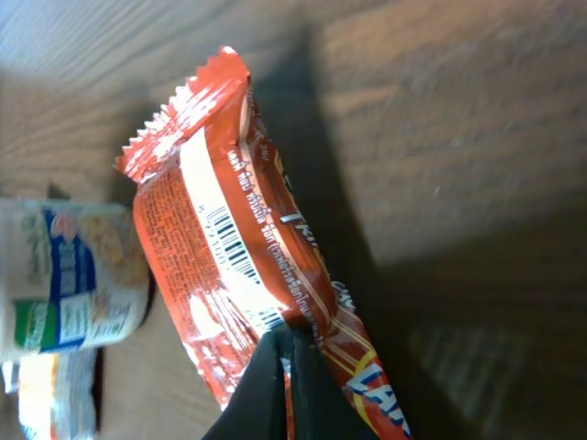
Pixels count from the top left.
the spot at <333, 229> observed depth (cm)	10.9
3D dist the spot at <110, 357> to the spot at <119, 61> (cm)	15.7
the spot at <110, 357> distance from lens (cm)	20.7
